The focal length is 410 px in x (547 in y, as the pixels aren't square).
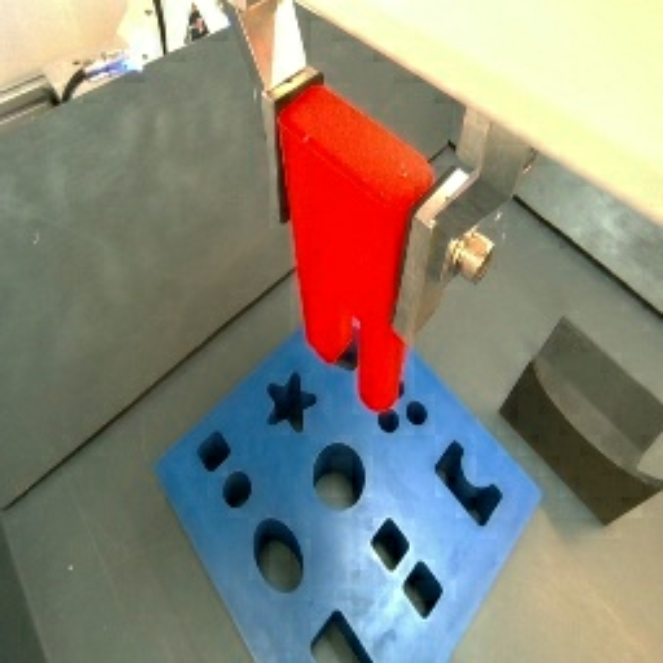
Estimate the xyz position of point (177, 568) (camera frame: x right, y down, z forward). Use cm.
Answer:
(-12.4, 14.9, 34.2)

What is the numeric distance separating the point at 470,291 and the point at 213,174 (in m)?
0.315

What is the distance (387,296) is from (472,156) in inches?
1.75

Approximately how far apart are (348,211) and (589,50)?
0.245 feet

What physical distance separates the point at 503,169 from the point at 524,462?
1.181ft

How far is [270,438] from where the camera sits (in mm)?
345

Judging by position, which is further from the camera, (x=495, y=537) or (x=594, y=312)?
(x=594, y=312)

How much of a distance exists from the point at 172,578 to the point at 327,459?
150 mm

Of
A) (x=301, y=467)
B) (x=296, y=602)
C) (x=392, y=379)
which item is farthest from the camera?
(x=301, y=467)

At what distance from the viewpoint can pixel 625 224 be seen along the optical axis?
0.555m

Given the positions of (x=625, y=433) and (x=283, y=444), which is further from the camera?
(x=625, y=433)

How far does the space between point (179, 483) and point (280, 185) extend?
0.239 m

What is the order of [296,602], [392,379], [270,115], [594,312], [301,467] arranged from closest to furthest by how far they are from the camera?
[270,115] < [392,379] < [296,602] < [301,467] < [594,312]

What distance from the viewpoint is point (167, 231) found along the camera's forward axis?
1.340 ft

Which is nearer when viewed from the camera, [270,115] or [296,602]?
[270,115]

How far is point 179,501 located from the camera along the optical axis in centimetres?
31.8

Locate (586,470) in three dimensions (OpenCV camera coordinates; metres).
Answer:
(0.238, 0.092, 0.364)

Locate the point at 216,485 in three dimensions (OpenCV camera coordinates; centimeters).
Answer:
(-8.6, 9.1, 32.5)

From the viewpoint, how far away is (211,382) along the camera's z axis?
42.3cm

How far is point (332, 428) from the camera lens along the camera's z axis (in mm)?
352

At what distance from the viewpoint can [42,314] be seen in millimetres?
358

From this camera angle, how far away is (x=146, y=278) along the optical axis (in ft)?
1.315

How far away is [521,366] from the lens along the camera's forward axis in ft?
1.473
